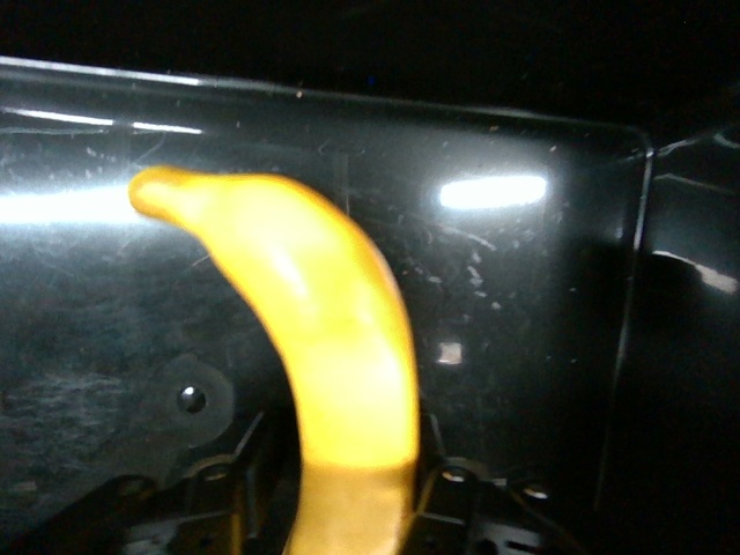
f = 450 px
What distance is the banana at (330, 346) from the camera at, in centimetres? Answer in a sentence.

The range from the camera to the banana at (330, 346) is 10.3 centimetres.

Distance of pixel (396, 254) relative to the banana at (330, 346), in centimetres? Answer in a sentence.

Measured point to point, the banana at (330, 346) and pixel (396, 254) are 5.8 centimetres apart.

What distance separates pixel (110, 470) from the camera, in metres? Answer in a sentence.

The distance between the lens and pixel (110, 470) is 0.158 metres.

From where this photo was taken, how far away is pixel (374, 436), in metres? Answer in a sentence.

Pixel (374, 436) lies at roughly 0.106 metres from the camera.

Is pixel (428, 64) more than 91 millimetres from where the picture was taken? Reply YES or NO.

YES

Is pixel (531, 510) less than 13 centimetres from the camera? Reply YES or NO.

YES

